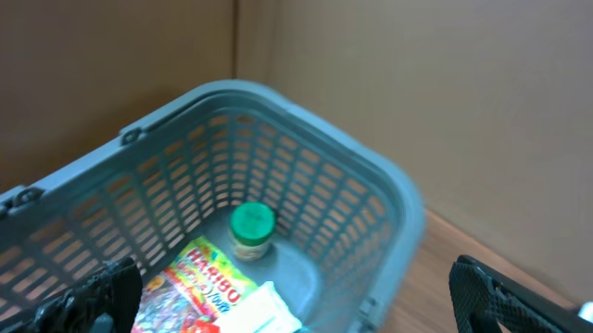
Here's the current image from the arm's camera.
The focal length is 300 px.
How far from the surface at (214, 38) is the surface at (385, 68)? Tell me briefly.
Estimated: 32.0 cm.
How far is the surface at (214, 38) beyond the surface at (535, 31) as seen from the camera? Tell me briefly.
15.2 cm.
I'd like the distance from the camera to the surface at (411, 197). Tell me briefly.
It's roughly 31.6 cm from the lens.
